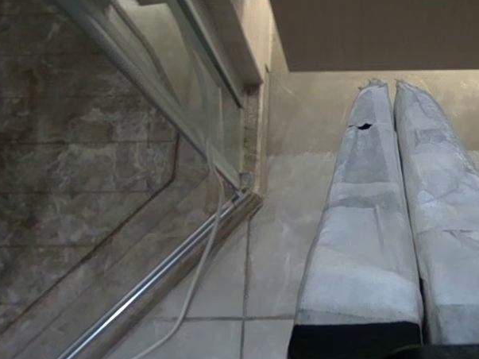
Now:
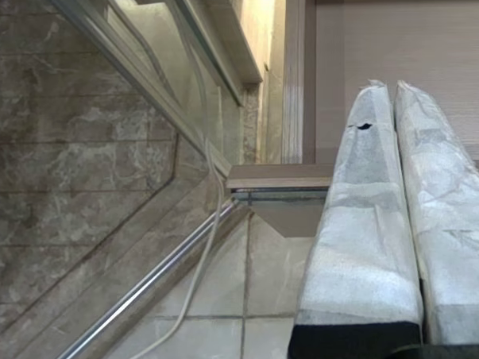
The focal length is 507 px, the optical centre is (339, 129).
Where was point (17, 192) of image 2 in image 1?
[17, 193]
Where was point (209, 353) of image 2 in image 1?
[208, 355]
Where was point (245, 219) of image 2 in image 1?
[245, 221]
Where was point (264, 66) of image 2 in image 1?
[265, 67]
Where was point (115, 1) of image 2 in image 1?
[117, 1]
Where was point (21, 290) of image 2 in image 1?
[20, 291]
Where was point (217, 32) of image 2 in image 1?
[218, 33]
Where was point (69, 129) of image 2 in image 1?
[69, 130]
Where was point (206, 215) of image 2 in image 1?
[206, 216]
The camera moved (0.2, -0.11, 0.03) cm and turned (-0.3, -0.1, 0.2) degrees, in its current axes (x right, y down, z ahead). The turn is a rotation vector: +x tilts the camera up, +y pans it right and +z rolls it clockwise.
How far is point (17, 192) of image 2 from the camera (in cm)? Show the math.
Same point in image 1: (17, 193)
Lens distortion: small
With the camera's turn undone = (17, 193) rotated by (0.3, 0.1, -0.2) degrees = (19, 191)
Disparity in x = 19 - 17 = 2 px, too small to triangulate
Depth by eye ~ 72.6 cm
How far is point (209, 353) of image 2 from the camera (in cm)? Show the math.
Same point in image 1: (208, 355)
Lens distortion: small
With the camera's turn undone = (208, 355) rotated by (0.3, 0.1, -0.2) degrees = (210, 352)
Disparity in x = 210 - 209 = 1 px, too small to triangulate
Depth by eye ~ 66.3 cm
